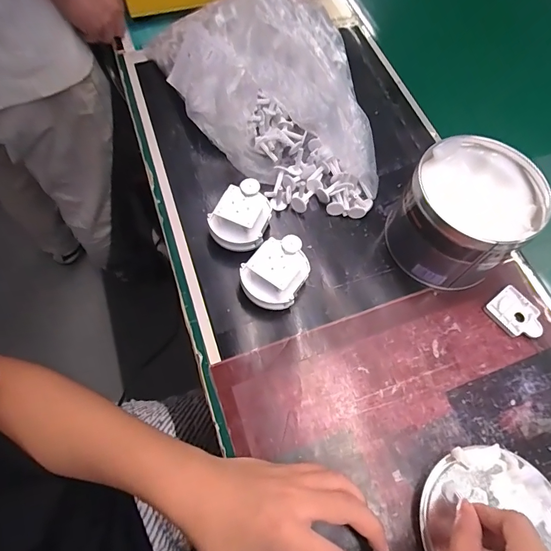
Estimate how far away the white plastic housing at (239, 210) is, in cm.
43.2
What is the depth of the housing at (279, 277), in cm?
39.6
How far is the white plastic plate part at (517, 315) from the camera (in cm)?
41.8
